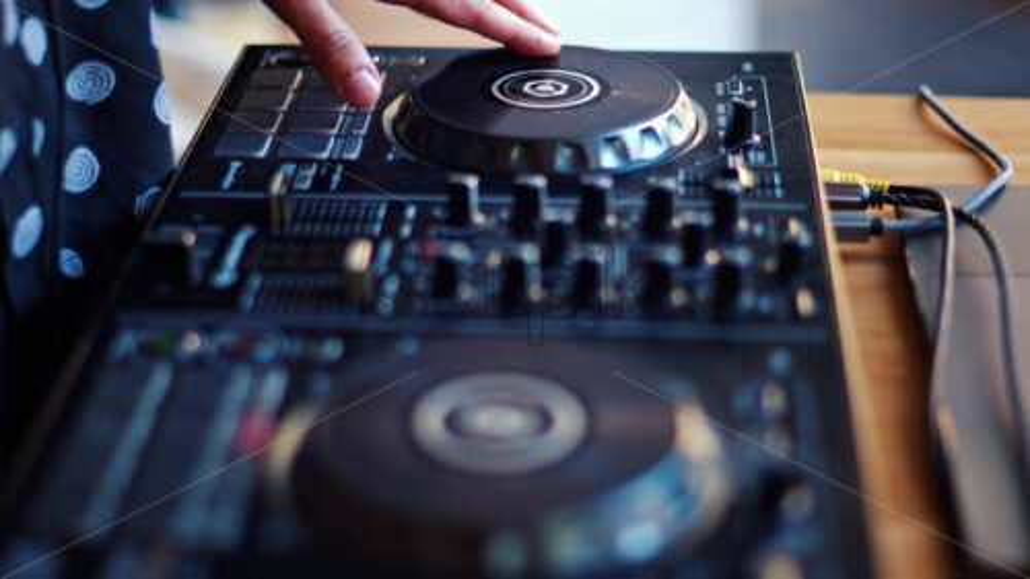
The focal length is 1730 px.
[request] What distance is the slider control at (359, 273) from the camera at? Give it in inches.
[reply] 24.2 inches.
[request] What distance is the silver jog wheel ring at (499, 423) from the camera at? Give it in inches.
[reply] 21.6 inches.
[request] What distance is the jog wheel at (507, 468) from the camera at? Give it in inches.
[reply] 20.9 inches.
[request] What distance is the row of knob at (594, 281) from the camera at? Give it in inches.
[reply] 24.1 inches.
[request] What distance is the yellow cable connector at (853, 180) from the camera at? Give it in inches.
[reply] 31.1 inches.
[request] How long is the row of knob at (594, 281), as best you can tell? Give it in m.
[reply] 0.130 meters.
